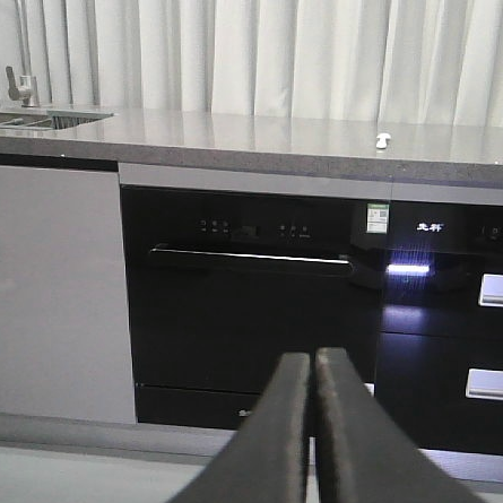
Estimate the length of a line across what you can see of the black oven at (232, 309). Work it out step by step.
Real size ≈ 57.0 cm
Edges: (129, 304), (379, 318)
Apparent size = sqrt((379 - 129)^2 + (318 - 304)^2) = 250 px
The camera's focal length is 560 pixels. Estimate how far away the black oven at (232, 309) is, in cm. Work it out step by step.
Distance from the camera = focal length * real size / apparent size = 560 * 57.0 / 250 = 127.7 cm
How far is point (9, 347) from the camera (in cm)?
137.1
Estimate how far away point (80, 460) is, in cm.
144.3
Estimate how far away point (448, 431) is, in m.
1.36
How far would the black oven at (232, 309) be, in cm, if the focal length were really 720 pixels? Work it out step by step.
Distance from the camera = focal length * real size / apparent size = 720 * 57.0 / 250 = 164.2 cm
